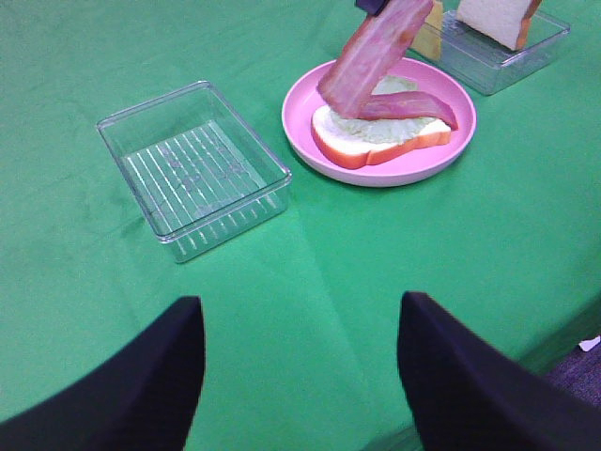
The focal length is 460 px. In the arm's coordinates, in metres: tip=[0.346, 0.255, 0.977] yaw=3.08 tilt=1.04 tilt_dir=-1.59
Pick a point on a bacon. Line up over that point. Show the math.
Bacon: at (382, 39)
Where the gripper would land: below the picture
Gap right in the picture ≈ 0.071 m
Gap up in the picture ≈ 0.336 m
Picture right, in the arm's axes = (cos(yaw), sin(yaw)) = (cos(3.08), sin(3.08)) = (-0.998, 0.062)
Picture up, in the arm's axes = (-sin(yaw), cos(yaw)) = (-0.062, -0.998)
Move = gap right × picture right + gap up × picture up = 0.071 × (-0.998, 0.062) + 0.336 × (-0.062, -0.998) = (-0.092, -0.331) m
New position = tip + move = (0.346, 0.255) + (-0.092, -0.331) = (0.254, -0.076) m
Distance to move = √((-0.092)² + (-0.331)²) = 0.344 m
Lined up to begin with (within 0.02 m)? 0.344 ≥ 0.02, so no
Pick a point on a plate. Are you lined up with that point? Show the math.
Plate: at (418, 164)
Where the gripper would land: below the picture
Gap right in the picture ≈ 0.117 m
Gap up in the picture ≈ 0.291 m
Picture right, in the arm's axes = (cos(yaw), sin(yaw)) = (cos(3.08), sin(3.08)) = (-0.998, 0.062)
Picture up, in the arm's axes = (-sin(yaw), cos(yaw)) = (-0.062, -0.998)
Move = gap right × picture right + gap up × picture up = 0.117 × (-0.998, 0.062) + 0.291 × (-0.062, -0.998) = (-0.135, -0.283) m
New position = tip + move = (0.346, 0.255) + (-0.135, -0.283) = (0.211, -0.028) m
Distance to move = √((-0.135)² + (-0.283)²) = 0.314 m
Lined up (within 0.02 m)? 0.314 ≥ 0.02, so no
